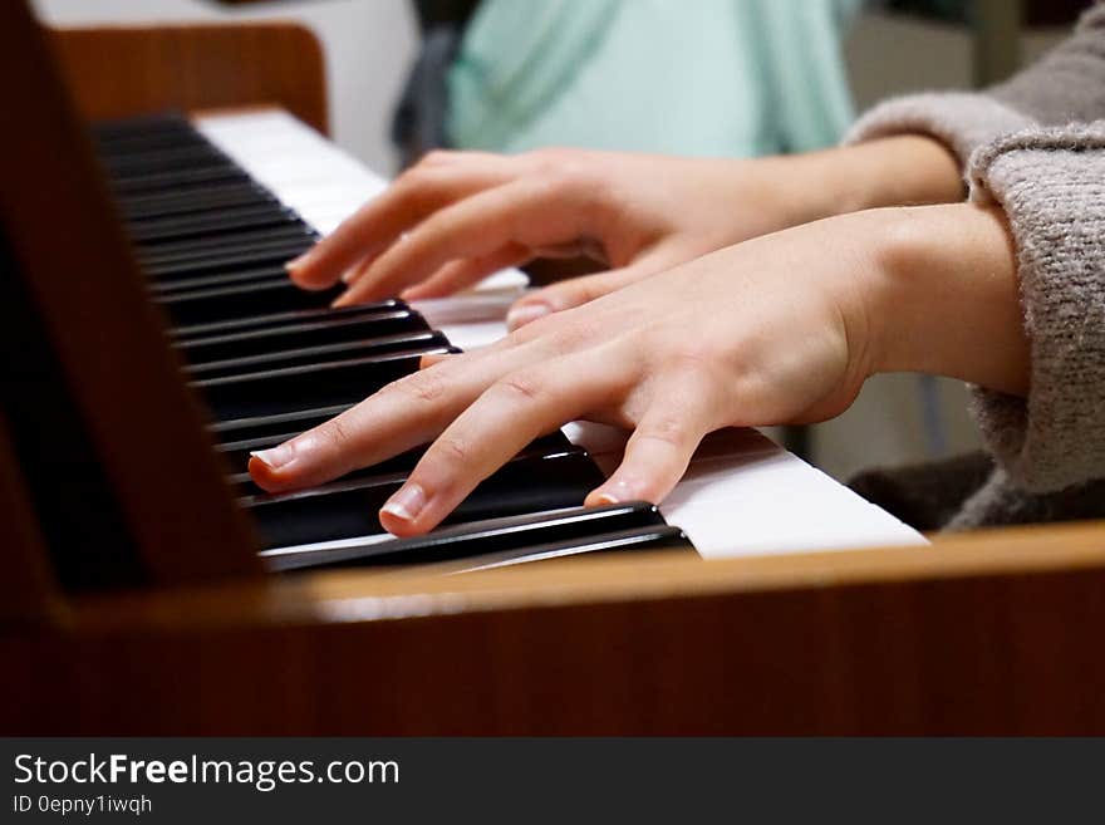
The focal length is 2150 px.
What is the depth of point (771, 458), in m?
0.54
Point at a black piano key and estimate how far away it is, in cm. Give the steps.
Position in the image: (485, 539)
Edges: (266, 565), (662, 516)
Apparent size = √((662 − 266)² + (565 − 516)²) = 399 px
True size ≈ 9.0 cm
Depth = focal length × true size ÷ apparent size = 2150 × 9.0 ÷ 399 = 48.5 cm
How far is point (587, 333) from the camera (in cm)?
56.5
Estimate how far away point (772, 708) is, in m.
0.40
